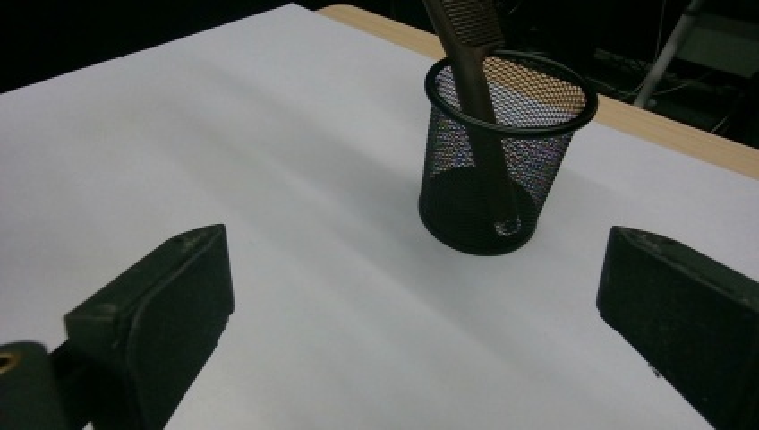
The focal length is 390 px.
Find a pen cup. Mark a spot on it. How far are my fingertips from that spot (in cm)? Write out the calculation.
Where the fingertips would meet: at (409, 237), depth ≈ 11.2 cm
Pen cup: at (545, 97), depth ≈ 23.3 cm
Ahead = object depth - fingertip depth = 23.3 - 11.2 = 12.1 cm
Right of the fingertips ≈ 9.1 cm
Down from the fingertips ≈ -7.6 cm
Distance = √(ahead² + right² + down²) = √(12.1² + 9.1² + (-7.6)²) = 16.9 cm
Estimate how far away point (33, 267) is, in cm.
24.2
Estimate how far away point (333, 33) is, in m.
0.488
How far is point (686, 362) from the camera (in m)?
0.067
